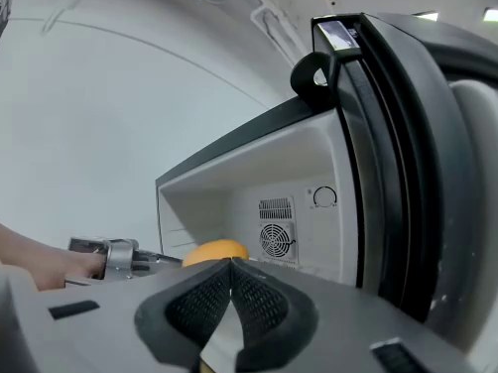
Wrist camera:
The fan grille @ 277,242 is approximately 8 cm in width.
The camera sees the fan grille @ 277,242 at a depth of 31 cm.
